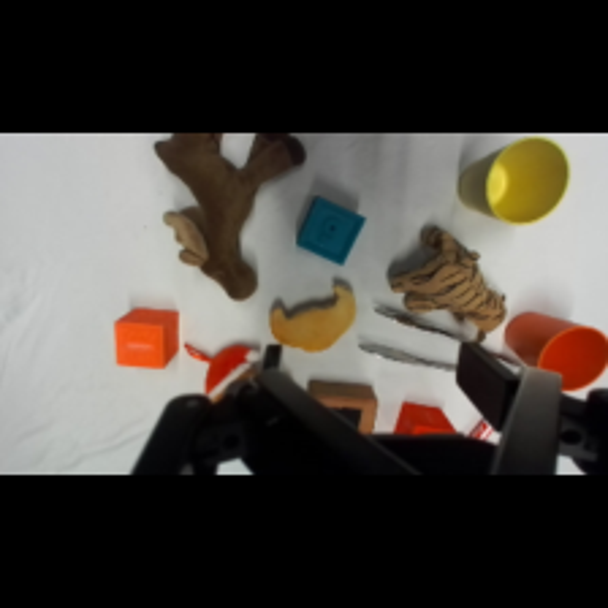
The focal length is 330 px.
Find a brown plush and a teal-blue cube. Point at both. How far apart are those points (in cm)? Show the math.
Brown plush: at (210, 232), depth ~ 34.8 cm
Teal-blue cube: at (329, 232), depth ~ 35.1 cm
Gap across the image ~ 12.7 cm
Depth gap = 35.1 - 34.8 = 0.3 cm
Straight-line distance = sqrt(gap across the image**2 + depth gap**2) = sqrt(12.7**2 + 0.3**2) = 12.7 cm
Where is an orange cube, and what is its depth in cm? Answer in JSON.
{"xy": [145, 337], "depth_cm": 37.7}
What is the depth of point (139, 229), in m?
0.393
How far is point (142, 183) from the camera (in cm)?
37.8
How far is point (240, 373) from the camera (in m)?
0.403
